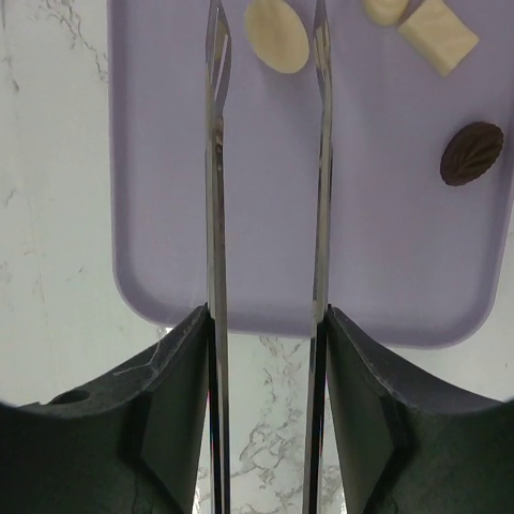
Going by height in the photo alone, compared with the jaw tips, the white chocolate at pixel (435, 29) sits higher.
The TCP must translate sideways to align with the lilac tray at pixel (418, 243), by 8.7 cm right.
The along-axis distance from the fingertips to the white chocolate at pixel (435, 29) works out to 13.8 cm.
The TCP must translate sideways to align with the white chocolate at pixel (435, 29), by 8.4 cm right.
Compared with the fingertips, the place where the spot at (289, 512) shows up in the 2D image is lower.
